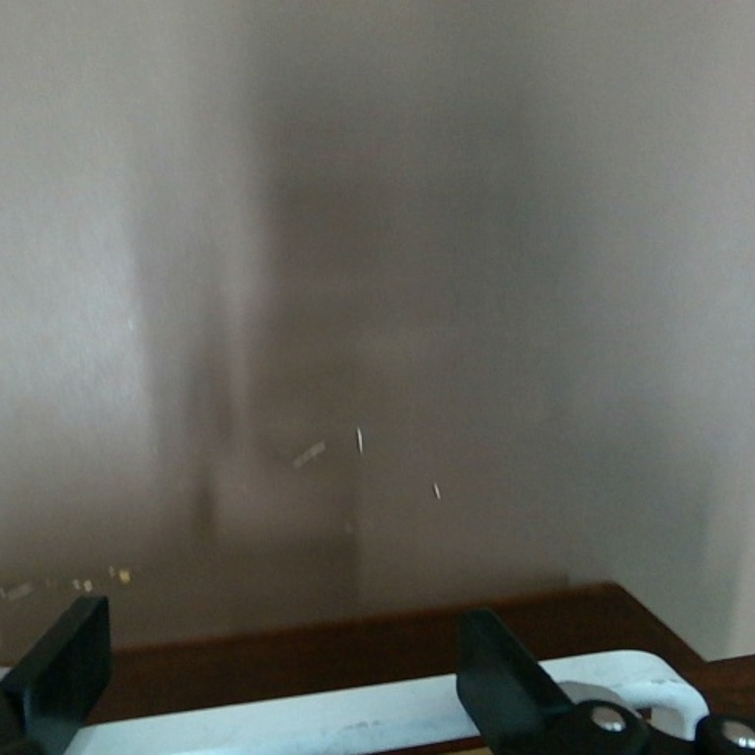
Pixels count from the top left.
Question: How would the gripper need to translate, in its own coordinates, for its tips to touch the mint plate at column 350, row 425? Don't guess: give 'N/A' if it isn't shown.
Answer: N/A

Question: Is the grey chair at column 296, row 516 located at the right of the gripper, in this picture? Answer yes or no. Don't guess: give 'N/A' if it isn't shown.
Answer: N/A

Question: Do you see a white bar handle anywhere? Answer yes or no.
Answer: yes

